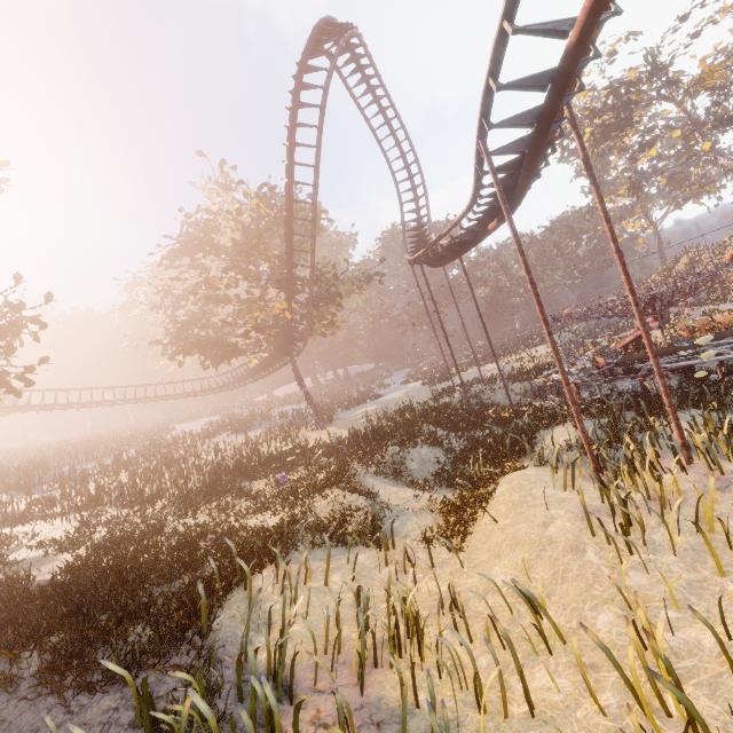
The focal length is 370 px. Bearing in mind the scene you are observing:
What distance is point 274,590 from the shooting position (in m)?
8.16

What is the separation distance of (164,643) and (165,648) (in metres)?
0.21

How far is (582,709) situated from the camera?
175 inches

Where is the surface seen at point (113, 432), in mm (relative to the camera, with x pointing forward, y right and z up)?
(48719, -33570, -8754)

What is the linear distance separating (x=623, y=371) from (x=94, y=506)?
28.2 meters

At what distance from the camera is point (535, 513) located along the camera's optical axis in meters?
8.79

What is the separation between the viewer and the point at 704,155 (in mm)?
54094

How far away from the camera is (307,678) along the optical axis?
5625 mm

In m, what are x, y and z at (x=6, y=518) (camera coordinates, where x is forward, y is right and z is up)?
(16.58, -16.29, -6.86)

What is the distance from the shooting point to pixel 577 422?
9.33m

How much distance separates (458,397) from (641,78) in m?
36.1

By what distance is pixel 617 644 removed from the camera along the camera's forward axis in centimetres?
498

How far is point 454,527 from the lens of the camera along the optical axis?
982cm

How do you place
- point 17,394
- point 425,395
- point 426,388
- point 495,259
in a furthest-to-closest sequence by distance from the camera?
point 495,259 > point 426,388 > point 425,395 > point 17,394

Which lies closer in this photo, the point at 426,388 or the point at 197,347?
the point at 197,347

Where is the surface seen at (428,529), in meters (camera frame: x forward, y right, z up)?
(11.09, 1.89, -4.94)

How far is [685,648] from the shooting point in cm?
452

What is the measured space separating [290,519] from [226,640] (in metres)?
5.06

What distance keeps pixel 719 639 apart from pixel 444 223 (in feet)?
253

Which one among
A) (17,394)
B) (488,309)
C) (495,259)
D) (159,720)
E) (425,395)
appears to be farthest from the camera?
(495,259)

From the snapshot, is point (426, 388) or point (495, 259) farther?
point (495, 259)

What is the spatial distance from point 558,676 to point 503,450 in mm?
10559

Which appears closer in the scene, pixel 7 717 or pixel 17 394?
pixel 7 717
